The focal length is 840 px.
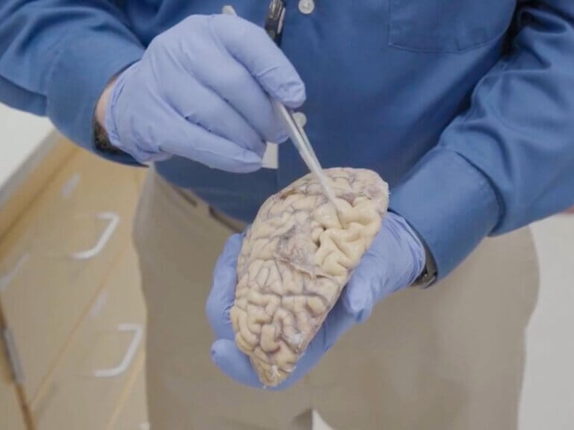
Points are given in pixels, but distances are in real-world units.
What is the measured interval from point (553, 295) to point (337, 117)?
1.24 metres

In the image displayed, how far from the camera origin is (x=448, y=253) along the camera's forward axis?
0.66m

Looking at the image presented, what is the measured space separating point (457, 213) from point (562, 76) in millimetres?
146

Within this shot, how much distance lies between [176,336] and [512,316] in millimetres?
360

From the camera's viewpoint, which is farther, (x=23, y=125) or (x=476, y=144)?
(x=23, y=125)

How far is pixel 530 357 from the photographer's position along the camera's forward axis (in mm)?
1661

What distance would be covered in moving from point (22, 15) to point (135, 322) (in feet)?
2.57

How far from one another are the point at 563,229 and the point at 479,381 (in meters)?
1.29

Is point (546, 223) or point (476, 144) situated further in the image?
point (546, 223)

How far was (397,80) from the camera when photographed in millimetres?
709

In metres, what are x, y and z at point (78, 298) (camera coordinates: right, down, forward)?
(-0.28, 0.12, 1.16)

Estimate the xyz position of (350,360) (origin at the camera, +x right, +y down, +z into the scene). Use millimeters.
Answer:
(64, 147, 837)

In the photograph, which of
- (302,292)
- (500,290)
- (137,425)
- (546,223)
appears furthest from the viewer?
(546,223)

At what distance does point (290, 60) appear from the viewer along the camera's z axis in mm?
710

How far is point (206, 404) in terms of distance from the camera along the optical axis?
3.01 ft

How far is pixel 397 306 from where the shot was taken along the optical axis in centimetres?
80

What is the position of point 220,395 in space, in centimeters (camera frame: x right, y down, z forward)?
(-7, 19, 90)

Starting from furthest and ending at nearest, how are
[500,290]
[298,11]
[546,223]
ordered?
[546,223], [500,290], [298,11]

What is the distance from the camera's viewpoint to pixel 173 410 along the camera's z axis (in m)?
0.95

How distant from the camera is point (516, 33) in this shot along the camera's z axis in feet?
2.46

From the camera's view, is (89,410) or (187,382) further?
(89,410)

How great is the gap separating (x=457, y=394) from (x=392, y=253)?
0.95ft

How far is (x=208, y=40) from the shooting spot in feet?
1.96
